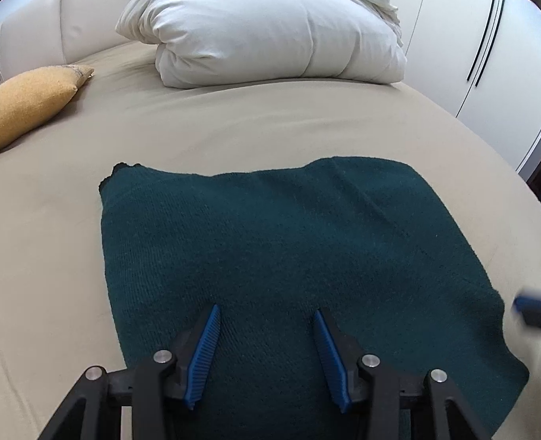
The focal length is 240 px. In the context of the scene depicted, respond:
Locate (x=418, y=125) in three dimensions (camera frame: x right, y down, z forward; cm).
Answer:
(30.2, -20.5, 40.6)

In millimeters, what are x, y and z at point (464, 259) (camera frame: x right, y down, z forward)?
(164, 27, 154)

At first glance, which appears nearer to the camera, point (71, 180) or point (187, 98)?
point (71, 180)

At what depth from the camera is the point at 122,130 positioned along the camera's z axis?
25.7 centimetres

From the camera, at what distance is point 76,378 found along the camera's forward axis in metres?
0.084

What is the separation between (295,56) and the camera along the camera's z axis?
0.352 meters

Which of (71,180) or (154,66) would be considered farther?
(154,66)

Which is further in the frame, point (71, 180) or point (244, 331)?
point (71, 180)

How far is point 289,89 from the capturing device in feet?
1.195

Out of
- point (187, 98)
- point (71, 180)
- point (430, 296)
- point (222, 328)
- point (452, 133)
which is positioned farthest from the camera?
point (452, 133)

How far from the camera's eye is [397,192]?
19.4 cm

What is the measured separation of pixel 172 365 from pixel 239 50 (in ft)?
1.273

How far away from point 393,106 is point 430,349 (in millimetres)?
490

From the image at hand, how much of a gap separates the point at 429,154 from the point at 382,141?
100 mm

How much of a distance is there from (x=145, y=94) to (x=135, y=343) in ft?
1.354

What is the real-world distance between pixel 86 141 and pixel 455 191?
50.8cm

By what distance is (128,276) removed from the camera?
0.394 ft

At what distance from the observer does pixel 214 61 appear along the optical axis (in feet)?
0.991

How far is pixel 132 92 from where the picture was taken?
359mm

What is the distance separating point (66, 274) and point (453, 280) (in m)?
0.291

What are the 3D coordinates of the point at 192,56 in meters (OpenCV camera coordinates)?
(-0.113, -0.250, 0.292)

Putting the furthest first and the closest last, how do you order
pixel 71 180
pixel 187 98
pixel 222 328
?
pixel 187 98, pixel 71 180, pixel 222 328

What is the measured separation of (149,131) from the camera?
25.5cm
